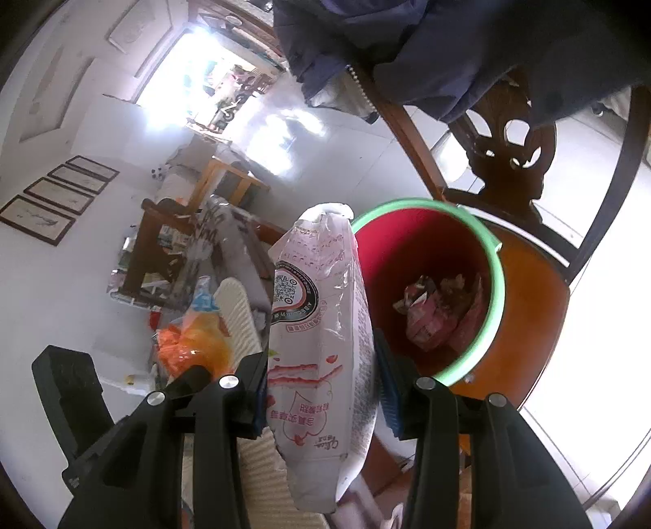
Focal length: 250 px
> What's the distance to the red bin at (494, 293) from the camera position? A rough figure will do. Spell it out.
twenty-one centimetres
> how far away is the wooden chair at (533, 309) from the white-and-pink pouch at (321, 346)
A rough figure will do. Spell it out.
forty-eight centimetres
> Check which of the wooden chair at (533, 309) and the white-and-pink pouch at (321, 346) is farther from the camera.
the wooden chair
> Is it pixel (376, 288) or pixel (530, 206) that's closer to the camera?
pixel (530, 206)
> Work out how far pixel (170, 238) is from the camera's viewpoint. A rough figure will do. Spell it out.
seventy-seven centimetres
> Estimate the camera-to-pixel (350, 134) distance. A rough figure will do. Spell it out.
one hundred fifty-seven centimetres
